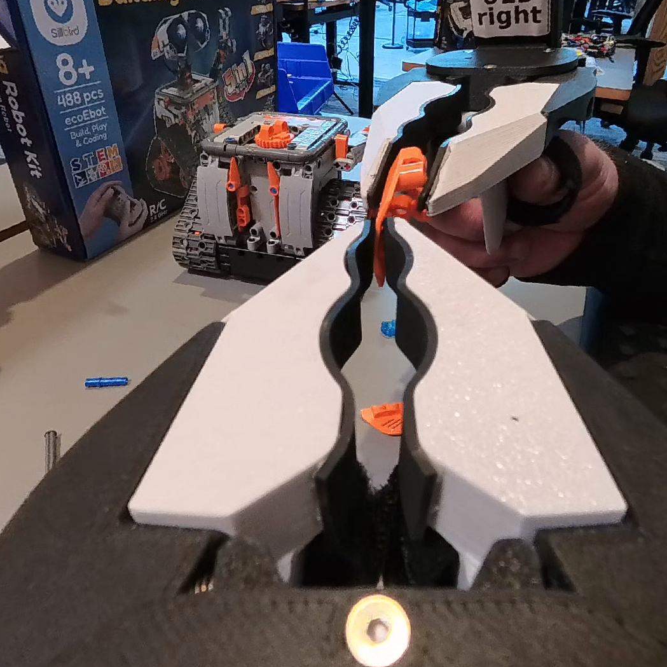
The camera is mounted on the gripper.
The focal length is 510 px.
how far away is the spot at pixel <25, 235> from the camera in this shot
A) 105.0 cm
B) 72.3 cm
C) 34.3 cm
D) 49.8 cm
D
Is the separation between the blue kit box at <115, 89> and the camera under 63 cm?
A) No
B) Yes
B
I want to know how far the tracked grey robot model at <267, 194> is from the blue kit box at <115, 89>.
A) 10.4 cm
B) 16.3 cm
B
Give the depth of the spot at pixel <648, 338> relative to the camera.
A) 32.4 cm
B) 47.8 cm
A
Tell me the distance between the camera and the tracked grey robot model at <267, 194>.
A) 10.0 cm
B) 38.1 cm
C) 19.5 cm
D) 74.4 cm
B
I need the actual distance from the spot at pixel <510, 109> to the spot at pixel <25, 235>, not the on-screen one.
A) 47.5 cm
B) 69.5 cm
A
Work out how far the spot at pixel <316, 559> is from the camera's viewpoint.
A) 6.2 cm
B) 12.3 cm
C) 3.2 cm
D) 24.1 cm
D
